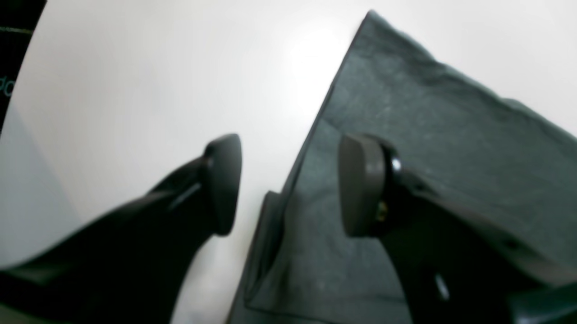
Q: Between the spot at column 205, row 187 and the spot at column 317, row 18, what's closest to the camera?
A: spot at column 205, row 187
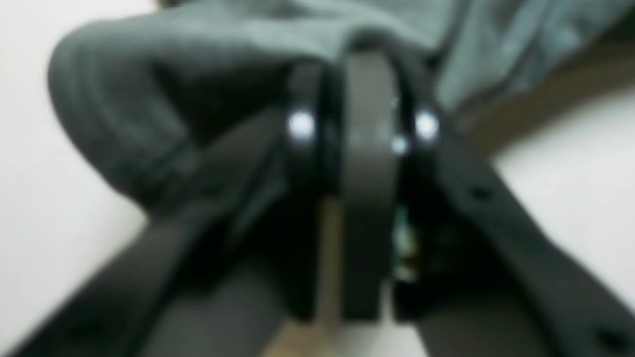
Q: Between the spot at column 37, row 200 and the spot at column 221, row 196, what's closest to the camera?
A: spot at column 221, row 196
